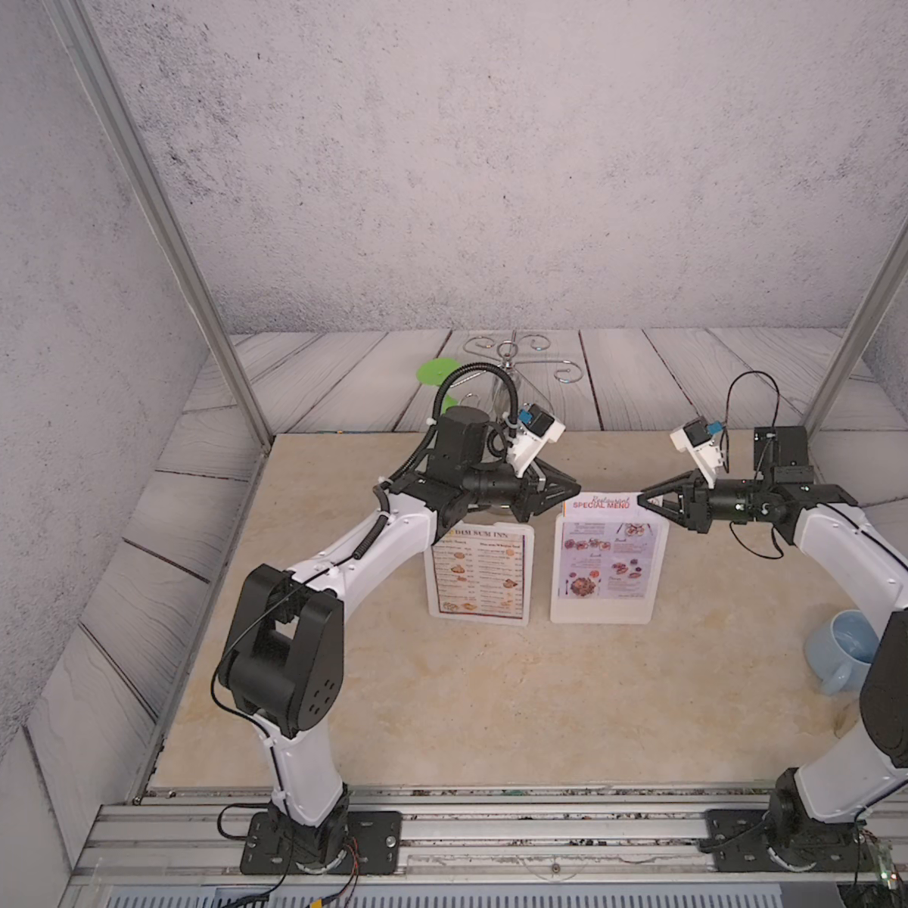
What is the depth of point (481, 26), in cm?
73.7
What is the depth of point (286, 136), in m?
0.829
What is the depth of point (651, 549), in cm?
86.6
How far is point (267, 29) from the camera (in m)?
0.737
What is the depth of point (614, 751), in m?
0.827
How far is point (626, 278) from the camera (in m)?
1.004
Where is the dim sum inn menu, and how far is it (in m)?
(480, 570), 0.883 m
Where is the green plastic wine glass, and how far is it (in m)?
(432, 374), 0.940 m
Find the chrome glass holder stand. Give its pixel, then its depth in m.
(508, 354), 0.910 m
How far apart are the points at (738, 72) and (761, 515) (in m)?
0.600
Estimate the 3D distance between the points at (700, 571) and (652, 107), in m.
0.732
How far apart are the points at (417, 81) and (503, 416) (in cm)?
48.0
